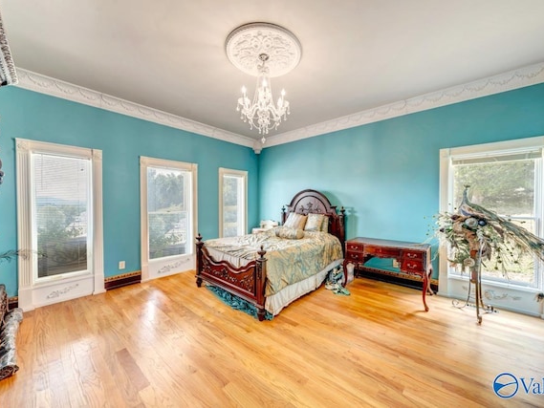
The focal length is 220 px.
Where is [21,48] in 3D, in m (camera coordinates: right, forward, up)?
(-2.50, 2.37, 1.57)

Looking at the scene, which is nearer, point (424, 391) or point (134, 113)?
point (424, 391)

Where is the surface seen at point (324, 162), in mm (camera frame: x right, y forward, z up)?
(1089, 4292, 830)

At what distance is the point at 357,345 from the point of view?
2008mm

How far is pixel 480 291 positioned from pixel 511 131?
1.98 metres

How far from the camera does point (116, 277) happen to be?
3517 millimetres

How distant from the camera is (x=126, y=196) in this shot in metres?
3.65

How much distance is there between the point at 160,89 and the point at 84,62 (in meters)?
0.77

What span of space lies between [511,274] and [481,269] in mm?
403

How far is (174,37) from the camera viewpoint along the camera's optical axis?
2.09m

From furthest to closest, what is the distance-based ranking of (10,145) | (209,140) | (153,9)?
(209,140), (10,145), (153,9)

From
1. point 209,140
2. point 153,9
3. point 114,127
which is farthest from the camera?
point 209,140

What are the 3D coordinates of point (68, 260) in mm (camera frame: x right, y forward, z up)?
(-2795, 3212, -781)

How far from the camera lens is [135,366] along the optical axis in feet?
6.16

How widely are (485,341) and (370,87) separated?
10.3ft

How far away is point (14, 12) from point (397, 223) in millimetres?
4724

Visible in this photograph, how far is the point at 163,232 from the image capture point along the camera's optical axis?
412 centimetres

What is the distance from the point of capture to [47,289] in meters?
3.00

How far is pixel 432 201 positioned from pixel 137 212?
15.2ft

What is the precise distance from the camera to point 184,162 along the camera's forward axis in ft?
13.9

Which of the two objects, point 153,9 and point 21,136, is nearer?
point 153,9

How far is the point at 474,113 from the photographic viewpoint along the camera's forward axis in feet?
8.80

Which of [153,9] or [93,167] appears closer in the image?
[153,9]
